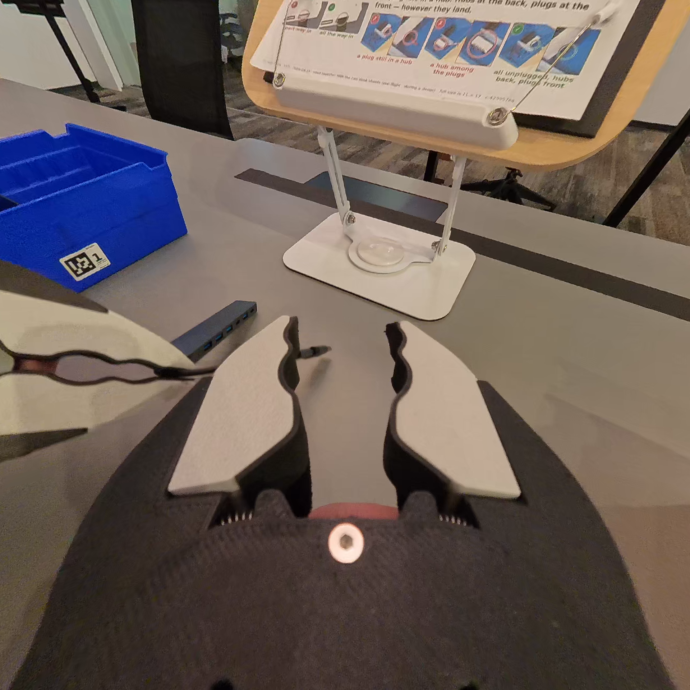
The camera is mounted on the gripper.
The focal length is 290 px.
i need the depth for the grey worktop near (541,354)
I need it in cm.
About 29.2 cm.
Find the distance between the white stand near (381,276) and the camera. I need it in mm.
About 362 mm.
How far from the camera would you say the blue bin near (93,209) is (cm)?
About 30.9 cm.
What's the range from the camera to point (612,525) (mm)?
About 200 mm.
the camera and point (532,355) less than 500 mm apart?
Yes.
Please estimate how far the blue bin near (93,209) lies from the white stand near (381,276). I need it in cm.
About 32.4 cm.
